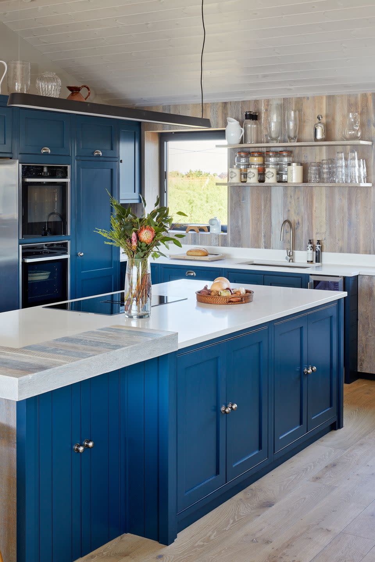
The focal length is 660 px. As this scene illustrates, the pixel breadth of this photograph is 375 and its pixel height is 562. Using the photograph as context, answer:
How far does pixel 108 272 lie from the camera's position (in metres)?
6.12

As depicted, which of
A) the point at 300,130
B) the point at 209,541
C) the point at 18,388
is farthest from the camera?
the point at 300,130

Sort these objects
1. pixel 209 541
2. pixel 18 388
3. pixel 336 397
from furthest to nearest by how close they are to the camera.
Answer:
pixel 336 397 > pixel 209 541 > pixel 18 388

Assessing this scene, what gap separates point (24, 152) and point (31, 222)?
0.55m

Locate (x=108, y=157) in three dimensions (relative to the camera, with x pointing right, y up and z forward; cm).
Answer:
(-71, 112, 598)

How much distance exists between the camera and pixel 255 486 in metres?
3.38

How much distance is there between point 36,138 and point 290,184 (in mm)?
2133

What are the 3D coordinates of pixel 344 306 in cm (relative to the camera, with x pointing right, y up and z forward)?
(122, -20, 514)

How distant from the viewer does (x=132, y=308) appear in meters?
3.22

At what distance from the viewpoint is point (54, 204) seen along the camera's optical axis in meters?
5.47

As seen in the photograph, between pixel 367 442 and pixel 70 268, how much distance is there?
2.89 m

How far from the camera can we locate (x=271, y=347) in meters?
3.46

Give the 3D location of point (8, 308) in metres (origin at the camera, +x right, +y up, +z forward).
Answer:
(-1.38, -0.21, 5.11)

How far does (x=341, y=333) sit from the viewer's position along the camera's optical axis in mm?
4215

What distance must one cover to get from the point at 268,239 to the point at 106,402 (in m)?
3.64

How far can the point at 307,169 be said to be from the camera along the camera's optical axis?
19.0ft

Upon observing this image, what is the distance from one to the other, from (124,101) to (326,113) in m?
2.01

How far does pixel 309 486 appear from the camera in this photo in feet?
11.0

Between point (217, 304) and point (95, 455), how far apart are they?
128cm

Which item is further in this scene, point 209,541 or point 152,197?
point 152,197

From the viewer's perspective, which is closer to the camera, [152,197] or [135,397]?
[135,397]

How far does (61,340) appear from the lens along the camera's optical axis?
2.61 m
